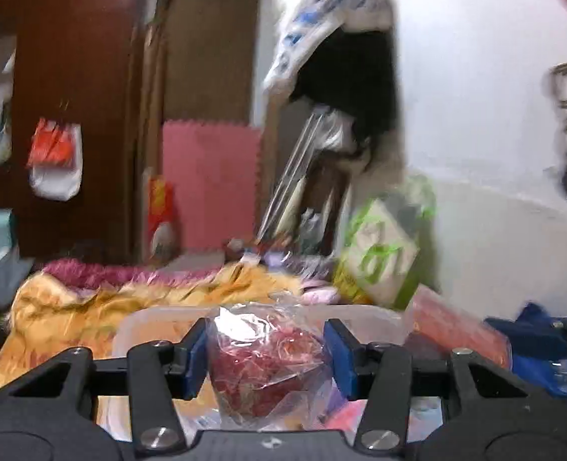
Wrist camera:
the orange blanket seen at x=77, y=308 depth value:
36.8 inches
viewer distance to pixel x=2, y=72:
77.6 inches
depth at pixel x=382, y=6:
47.6 inches
more remote of pixel x=488, y=71 and pixel x=19, y=414:
pixel x=488, y=71
distant one of pixel x=430, y=217, pixel x=474, y=131:
pixel x=430, y=217
depth of pixel x=238, y=121:
105.9 inches
